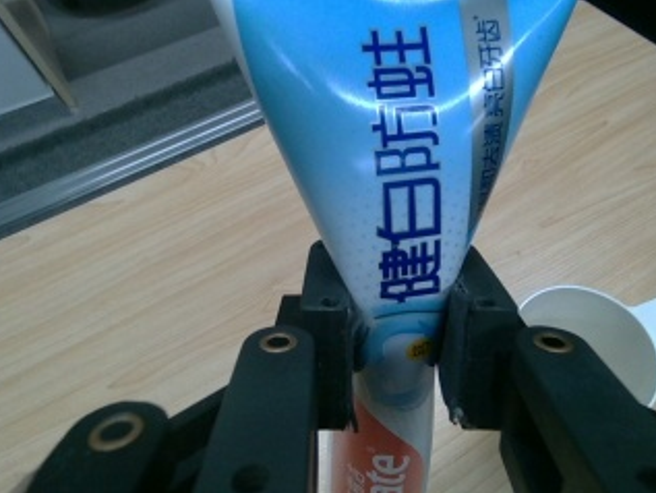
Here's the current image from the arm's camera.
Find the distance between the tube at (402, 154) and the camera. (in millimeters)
Approximately 72mm

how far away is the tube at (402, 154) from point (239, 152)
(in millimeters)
Approximately 399mm

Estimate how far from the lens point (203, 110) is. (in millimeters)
Approximately 1410mm

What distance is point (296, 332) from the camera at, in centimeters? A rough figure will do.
Approximately 8cm

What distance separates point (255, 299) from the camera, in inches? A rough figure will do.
Approximately 14in

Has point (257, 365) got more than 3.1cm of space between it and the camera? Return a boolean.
True

